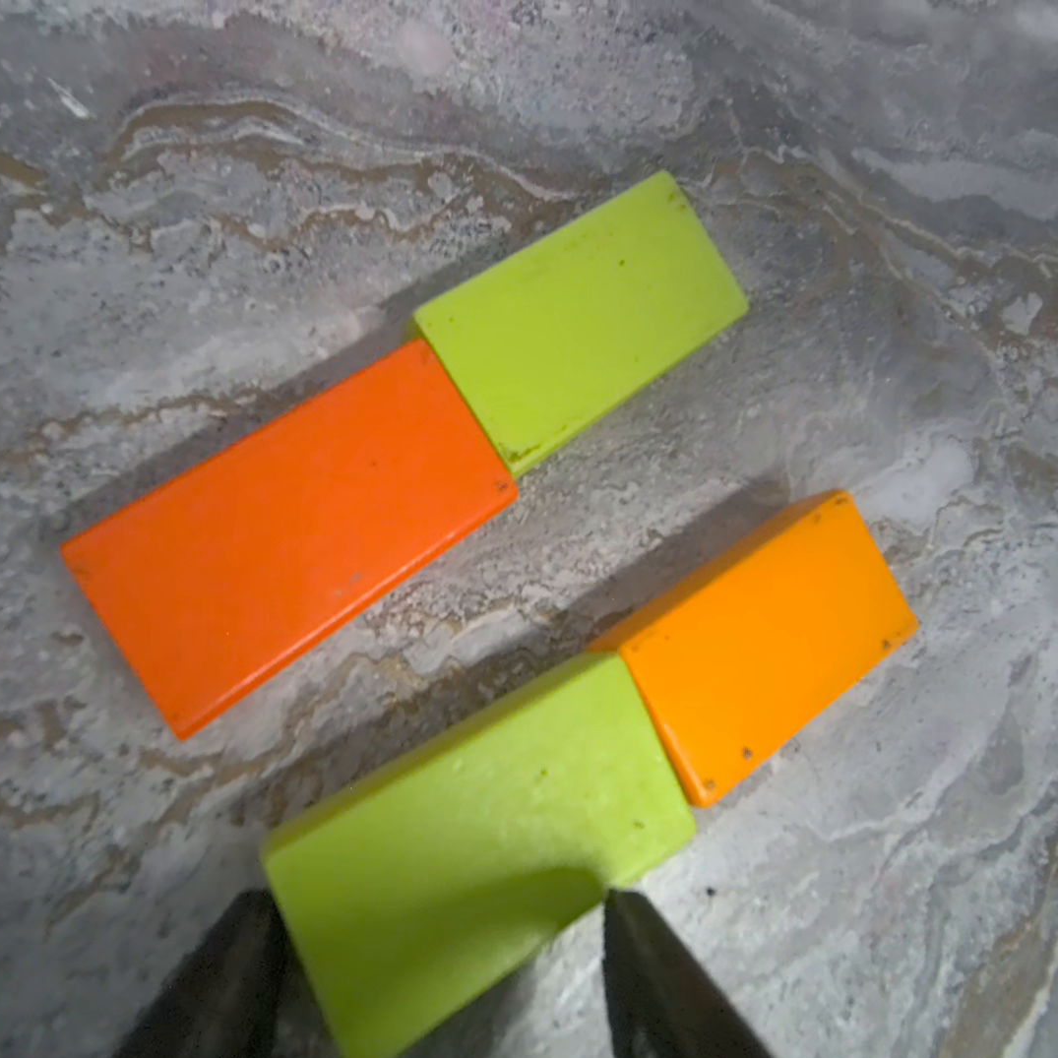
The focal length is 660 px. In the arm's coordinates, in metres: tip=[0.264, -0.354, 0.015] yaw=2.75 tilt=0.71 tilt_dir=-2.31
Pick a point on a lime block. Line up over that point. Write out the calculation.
Lime block: pixel (474, 817)
Going straight down, the gripper lands at: (446, 931)
Gap right in the picture ≈ 0.001 m
Gap up in the picture ≈ 0.017 m
Picture right, in the arm's axes = (cos(yaw), sin(yaw)) = (cos(2.75), sin(2.75)) = (-0.924, 0.382)
Picture up, in the arm's axes = (-sin(yaw), cos(yaw)) = (-0.382, -0.924)
Move = gap right × picture right + gap up × picture up = 0.001 × (-0.924, 0.382) + 0.017 × (-0.382, -0.924) = (-0.007, -0.015) m
Target = tip + move = (0.264, -0.354) + (-0.007, -0.015) = (0.257, -0.369) m
Length of the move = √((-0.007)² + (-0.015)²) = 0.017 m
Lined up before moving (within 0.02 m)? 0.017 < 0.02, so yes
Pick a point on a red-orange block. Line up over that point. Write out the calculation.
Red-orange block: pixel (292, 532)
Going straight down, the gripper lands at: (446, 931)
Gap right in the picture ≈ -0.024 m
Gap up in the picture ≈ 0.052 m
Picture right, in the arm's axes = (cos(yaw), sin(yaw)) = (cos(2.75), sin(2.75)) = (-0.924, 0.382)
Picture up, in the arm's axes = (-sin(yaw), cos(yaw)) = (-0.382, -0.924)
Move = gap right × picture right + gap up × picture up = -0.024 × (-0.924, 0.382) + 0.052 × (-0.382, -0.924) = (0.002, -0.057) m
Target = tip + move = (0.264, -0.354) + (0.002, -0.057) = (0.266, -0.411) m
Length of the move = √(0.002² + (-0.057)²) = 0.057 m
Lined up before moving (within 0.02 m)? 0.057 ≥ 0.02, so no
